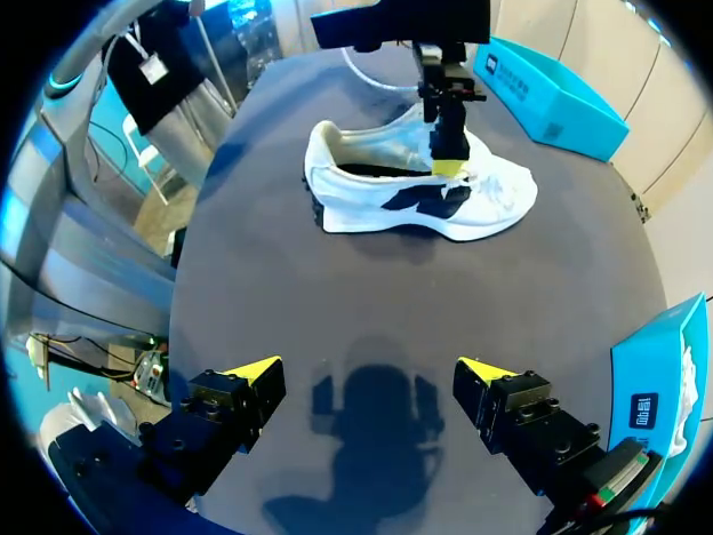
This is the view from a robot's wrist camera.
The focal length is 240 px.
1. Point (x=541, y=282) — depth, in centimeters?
The camera is 24.1 cm from point (x=541, y=282).
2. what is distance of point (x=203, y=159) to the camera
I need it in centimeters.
Close to 87.1 cm.
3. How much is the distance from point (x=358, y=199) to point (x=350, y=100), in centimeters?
Around 33.6 cm, point to point.
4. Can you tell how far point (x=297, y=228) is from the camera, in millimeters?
300 mm from the camera.
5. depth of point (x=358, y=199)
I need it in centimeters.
It's roughly 23.0 cm from the lens.
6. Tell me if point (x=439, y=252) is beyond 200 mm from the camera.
Yes
